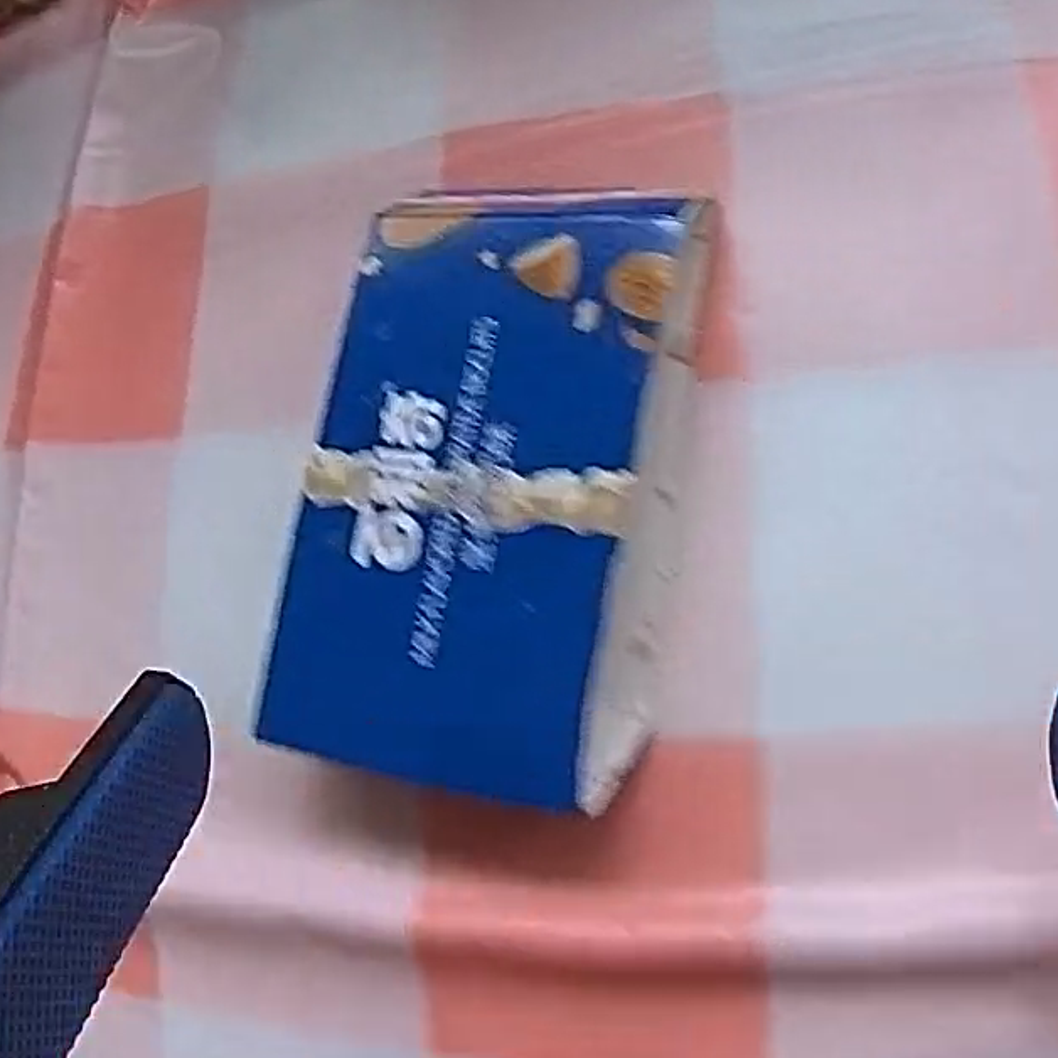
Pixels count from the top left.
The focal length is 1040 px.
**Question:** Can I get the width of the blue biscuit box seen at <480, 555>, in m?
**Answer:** Somewhere near 0.058 m.

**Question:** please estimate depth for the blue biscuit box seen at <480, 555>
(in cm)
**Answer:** Roughly 14.8 cm from the viewpoint.

